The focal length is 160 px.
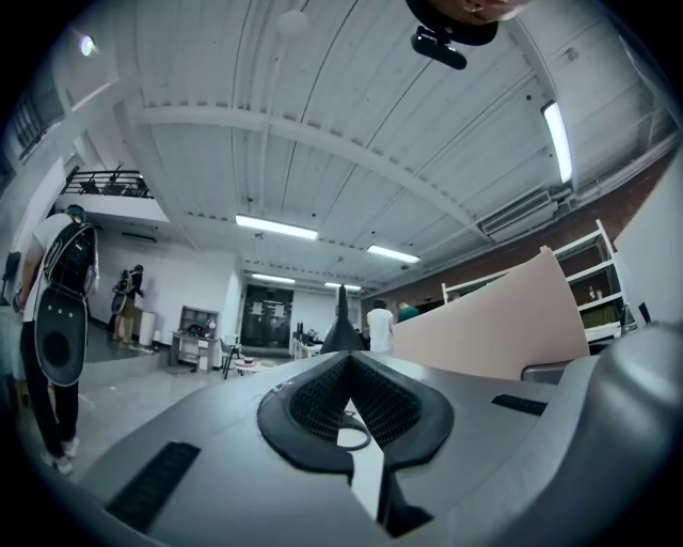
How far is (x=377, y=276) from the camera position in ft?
16.046

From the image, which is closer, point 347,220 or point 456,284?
point 347,220

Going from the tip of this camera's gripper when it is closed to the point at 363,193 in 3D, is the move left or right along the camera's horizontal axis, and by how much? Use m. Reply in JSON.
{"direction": "right", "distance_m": 0.241}

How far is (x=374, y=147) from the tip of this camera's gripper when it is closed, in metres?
1.980

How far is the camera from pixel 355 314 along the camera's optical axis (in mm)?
4767

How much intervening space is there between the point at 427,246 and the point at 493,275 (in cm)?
153.9

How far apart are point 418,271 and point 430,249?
4.801ft

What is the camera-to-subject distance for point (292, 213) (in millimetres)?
2468

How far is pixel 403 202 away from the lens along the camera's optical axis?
223.0cm

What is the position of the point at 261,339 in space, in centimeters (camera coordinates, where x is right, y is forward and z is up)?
(-249.5, 430.0, -202.1)

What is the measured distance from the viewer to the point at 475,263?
3077 millimetres

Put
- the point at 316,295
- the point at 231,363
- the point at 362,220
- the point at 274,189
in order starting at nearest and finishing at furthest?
the point at 274,189 < the point at 362,220 < the point at 231,363 < the point at 316,295

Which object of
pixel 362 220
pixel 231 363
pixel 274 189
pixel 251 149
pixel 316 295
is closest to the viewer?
pixel 251 149

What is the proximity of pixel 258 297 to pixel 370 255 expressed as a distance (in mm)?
3576

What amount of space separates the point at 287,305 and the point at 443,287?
14.066 feet

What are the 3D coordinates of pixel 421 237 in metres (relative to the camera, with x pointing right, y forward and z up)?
(1.545, 3.093, 0.697)

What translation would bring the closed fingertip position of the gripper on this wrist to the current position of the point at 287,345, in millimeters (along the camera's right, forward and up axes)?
(-1785, 4429, -2219)

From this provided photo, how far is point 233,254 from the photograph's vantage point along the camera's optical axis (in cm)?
358.8

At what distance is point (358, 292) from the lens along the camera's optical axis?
16.363ft

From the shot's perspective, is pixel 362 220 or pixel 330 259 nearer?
pixel 362 220

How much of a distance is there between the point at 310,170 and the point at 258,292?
4118mm

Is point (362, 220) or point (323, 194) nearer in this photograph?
point (323, 194)

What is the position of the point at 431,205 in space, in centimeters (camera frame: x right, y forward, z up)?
(134.1, 223.9, 103.0)

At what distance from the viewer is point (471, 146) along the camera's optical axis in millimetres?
1268

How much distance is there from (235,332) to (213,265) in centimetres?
200.7

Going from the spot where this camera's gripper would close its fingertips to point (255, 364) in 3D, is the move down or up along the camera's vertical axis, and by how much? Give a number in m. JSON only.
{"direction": "down", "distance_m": 0.955}

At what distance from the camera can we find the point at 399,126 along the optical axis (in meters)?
1.232
